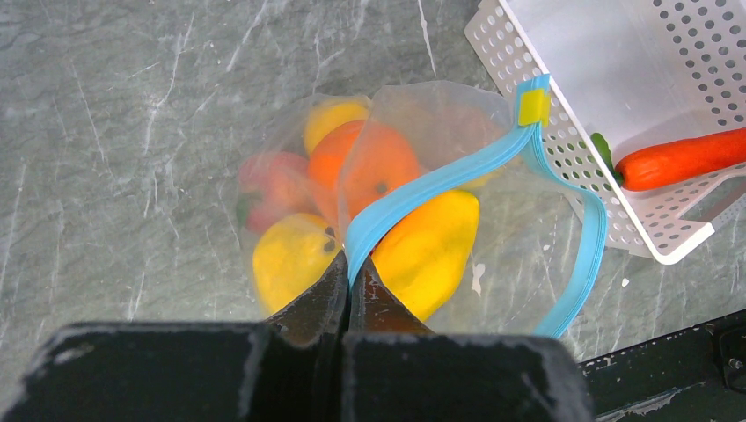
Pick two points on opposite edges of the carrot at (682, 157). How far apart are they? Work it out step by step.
Actual size ≈ 3.9 cm
Edges: (678, 140), (688, 179)
Size in pixels = √((688 - 678)² + (179 - 140)²) = 40 px
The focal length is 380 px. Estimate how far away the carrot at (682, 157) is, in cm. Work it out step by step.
Depth = focal length × actual size / size in pixels = 380 × 3.9 / 40 = 37.0 cm
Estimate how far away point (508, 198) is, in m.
0.393
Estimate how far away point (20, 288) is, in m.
0.316
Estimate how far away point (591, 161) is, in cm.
32.5
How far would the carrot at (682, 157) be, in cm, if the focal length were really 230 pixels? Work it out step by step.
Depth = focal length × actual size / size in pixels = 230 × 3.9 / 40 = 22.4 cm
